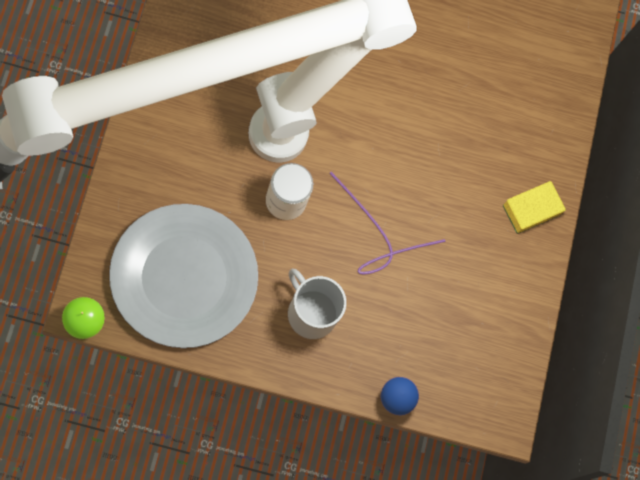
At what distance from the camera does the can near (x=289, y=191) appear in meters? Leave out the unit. 2.30
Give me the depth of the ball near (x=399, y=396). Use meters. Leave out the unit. 2.27
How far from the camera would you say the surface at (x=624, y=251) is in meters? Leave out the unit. 2.40
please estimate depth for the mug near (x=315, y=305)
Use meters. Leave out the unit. 2.36
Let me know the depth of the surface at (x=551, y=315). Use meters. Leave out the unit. 2.42
